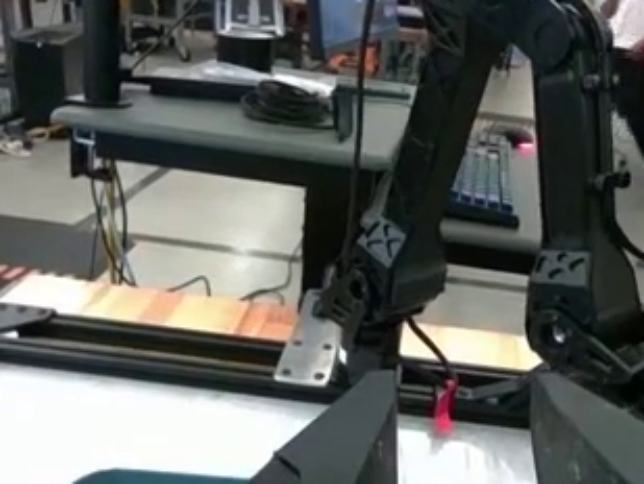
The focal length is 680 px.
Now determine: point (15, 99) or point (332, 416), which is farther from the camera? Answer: point (15, 99)
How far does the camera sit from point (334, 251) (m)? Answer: 0.96 m
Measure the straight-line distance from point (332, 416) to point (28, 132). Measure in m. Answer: 4.41 m
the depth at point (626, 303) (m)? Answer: 0.43 m
